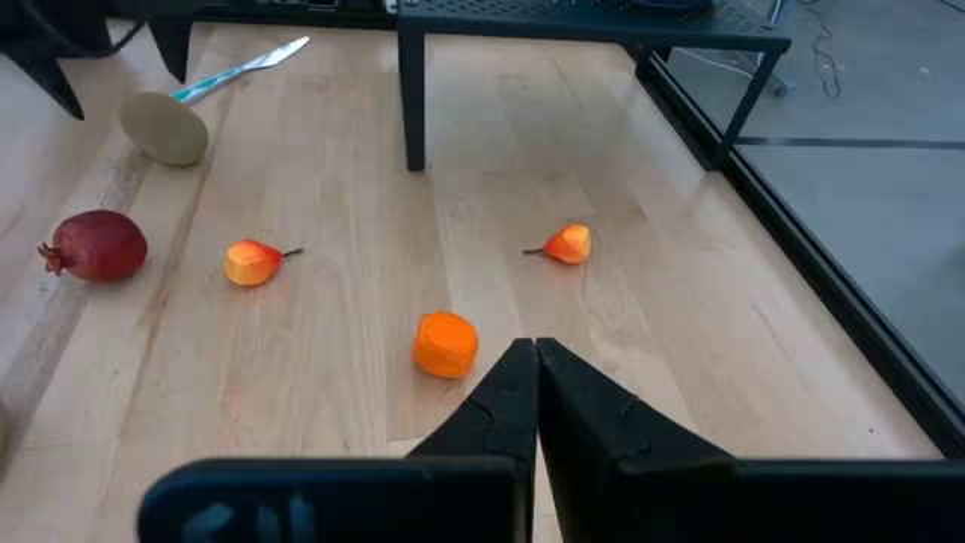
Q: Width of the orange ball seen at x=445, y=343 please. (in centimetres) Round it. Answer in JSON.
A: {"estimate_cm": 4}
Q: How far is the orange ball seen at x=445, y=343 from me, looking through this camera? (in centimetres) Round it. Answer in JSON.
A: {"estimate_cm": 29}
